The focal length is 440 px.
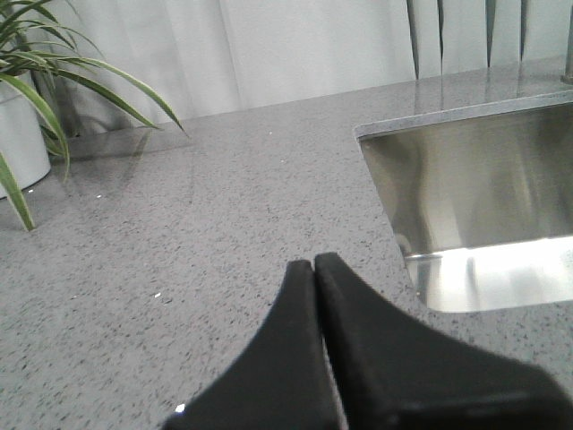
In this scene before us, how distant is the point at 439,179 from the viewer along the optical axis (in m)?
0.543

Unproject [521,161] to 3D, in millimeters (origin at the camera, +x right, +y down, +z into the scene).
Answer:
(295, -42, 532)

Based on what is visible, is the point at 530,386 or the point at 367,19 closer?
the point at 530,386

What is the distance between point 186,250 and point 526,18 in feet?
1.991

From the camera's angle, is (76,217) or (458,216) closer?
(76,217)

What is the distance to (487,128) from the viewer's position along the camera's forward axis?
518mm

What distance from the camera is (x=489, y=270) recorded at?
0.555 meters

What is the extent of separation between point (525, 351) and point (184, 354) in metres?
0.176

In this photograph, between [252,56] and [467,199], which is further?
[252,56]

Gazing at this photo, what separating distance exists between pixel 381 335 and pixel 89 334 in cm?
24.6

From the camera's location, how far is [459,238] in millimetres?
580

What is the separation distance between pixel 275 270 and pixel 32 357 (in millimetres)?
155

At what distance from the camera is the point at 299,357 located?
0.221ft

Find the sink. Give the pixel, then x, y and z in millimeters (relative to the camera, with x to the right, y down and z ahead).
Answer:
[474,206], at (251, 12, 558)

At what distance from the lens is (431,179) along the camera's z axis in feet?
1.782

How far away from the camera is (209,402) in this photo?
5.6 centimetres

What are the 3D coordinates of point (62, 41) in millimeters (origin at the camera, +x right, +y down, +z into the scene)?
(-310, -226, 646)

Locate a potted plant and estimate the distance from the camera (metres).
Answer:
[27, 117], 0.506 metres

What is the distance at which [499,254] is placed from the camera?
22.39 inches
